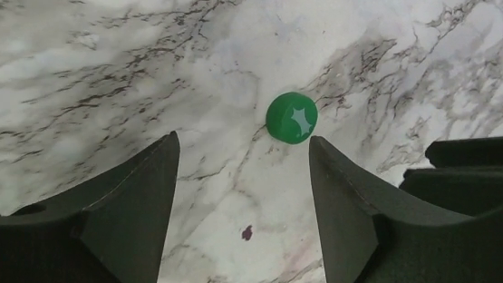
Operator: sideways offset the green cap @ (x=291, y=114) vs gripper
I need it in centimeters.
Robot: About 2.5 centimeters to the right.
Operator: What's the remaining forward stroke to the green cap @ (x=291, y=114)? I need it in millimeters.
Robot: Still 41 millimeters.
